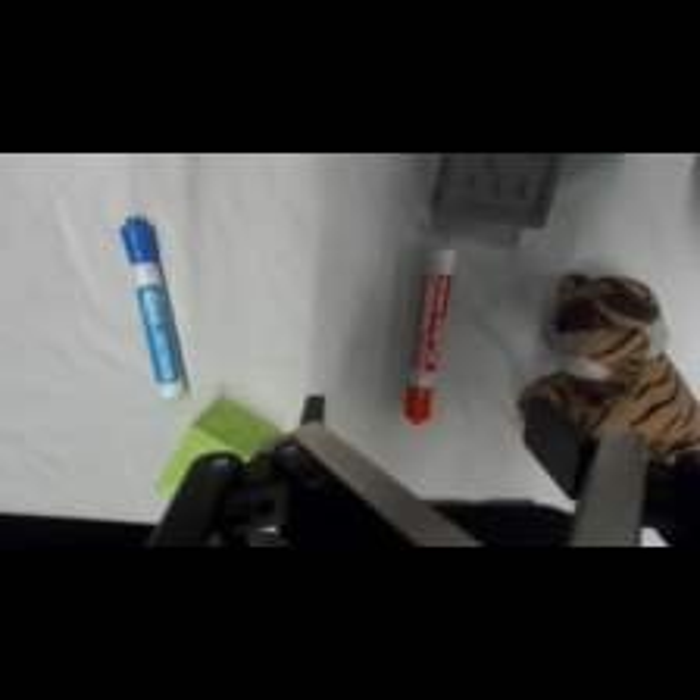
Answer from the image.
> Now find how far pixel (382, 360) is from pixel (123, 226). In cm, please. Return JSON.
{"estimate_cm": 19.1}
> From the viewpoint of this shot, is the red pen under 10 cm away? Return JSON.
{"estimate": false}
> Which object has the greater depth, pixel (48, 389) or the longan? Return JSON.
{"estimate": null}
